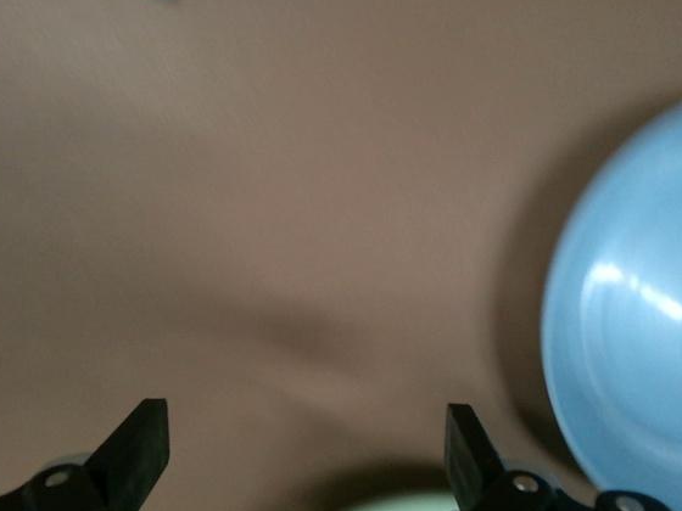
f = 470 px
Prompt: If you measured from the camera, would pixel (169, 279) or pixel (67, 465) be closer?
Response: pixel (67, 465)

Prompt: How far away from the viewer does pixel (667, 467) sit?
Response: 221 mm

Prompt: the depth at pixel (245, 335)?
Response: 214 mm

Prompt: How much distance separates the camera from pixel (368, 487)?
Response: 222 mm

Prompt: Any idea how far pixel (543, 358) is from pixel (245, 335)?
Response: 132 mm

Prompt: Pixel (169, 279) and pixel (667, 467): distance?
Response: 246 mm

